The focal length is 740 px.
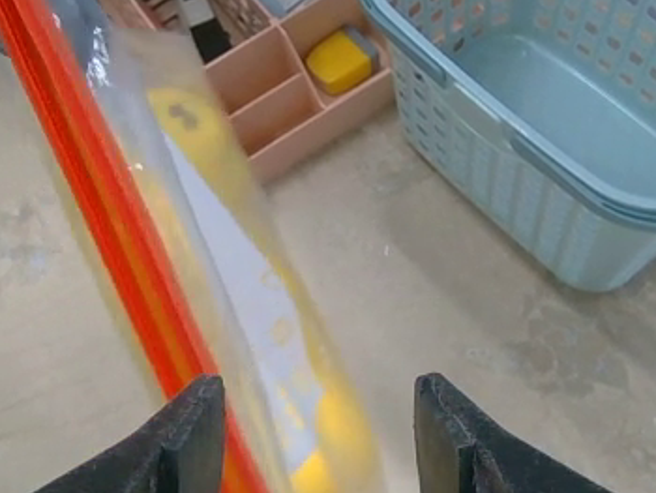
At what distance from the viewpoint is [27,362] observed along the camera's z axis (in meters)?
0.587

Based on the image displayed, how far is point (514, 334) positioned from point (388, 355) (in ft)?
0.314

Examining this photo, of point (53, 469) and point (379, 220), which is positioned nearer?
point (53, 469)

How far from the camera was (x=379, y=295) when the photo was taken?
57.9cm

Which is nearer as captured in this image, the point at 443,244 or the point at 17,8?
the point at 17,8

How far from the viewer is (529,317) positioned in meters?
0.558

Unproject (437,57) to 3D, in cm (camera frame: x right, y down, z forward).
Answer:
(6.7, -11.6, 46.4)

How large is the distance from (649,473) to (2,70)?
0.673 m

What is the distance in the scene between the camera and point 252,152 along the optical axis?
0.620m

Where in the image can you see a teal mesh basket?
(611, 94)

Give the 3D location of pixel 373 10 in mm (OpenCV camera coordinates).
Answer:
(30, -151, 487)

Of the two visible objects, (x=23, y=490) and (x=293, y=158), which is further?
(x=293, y=158)

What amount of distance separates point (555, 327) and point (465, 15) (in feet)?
0.875

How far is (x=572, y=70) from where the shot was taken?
0.643 meters

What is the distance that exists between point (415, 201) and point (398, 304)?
92mm

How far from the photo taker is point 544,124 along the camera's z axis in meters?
0.626

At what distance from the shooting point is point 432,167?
2.051ft

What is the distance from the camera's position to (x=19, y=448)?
556 mm
